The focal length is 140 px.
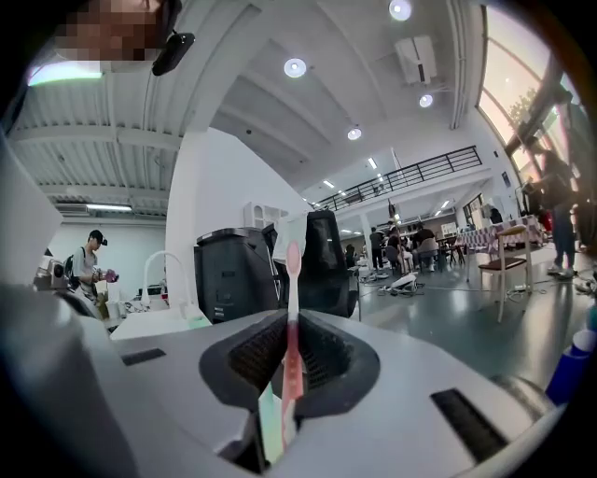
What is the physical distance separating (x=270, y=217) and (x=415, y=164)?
560.8cm

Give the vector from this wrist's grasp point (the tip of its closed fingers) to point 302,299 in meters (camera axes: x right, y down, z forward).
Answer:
(0.062, 0.296, 0.743)

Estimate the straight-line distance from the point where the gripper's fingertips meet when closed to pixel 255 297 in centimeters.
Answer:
93.7

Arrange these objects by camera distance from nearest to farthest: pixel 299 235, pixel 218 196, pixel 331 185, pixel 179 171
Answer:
pixel 299 235
pixel 179 171
pixel 218 196
pixel 331 185

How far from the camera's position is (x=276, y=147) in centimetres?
545.8

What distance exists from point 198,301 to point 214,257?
0.443 metres

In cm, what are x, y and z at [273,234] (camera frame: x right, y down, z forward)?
(-12.2, -5.3, 84.5)

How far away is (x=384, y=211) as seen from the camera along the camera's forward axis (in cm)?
505.8

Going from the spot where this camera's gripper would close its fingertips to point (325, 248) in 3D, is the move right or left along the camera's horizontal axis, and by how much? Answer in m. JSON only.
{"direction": "right", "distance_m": 0.176}

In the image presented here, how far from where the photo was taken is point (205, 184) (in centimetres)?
201.8

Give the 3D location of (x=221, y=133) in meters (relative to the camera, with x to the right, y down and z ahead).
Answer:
(-1.576, -2.409, 2.414)

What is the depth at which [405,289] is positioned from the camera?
1810mm

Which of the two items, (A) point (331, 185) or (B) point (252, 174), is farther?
(A) point (331, 185)

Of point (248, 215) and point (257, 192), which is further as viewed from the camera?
point (257, 192)

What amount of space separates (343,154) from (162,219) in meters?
7.205

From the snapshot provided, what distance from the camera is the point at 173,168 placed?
193.0 cm

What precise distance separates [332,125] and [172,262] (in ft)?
22.098

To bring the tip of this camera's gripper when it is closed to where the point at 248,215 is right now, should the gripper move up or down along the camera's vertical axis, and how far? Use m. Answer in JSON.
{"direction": "up", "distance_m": 0.574}

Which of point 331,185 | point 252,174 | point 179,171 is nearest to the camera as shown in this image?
point 179,171

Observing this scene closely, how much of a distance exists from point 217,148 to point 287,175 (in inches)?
203.64

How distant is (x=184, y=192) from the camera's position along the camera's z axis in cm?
108.3

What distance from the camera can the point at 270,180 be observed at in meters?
3.192

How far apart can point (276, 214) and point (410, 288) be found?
2760 mm

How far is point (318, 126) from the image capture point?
4.719m

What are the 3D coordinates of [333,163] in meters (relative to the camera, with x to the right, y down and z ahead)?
(1.807, -3.648, 5.838)

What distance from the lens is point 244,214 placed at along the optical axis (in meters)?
2.557

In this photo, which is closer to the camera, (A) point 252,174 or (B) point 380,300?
(B) point 380,300
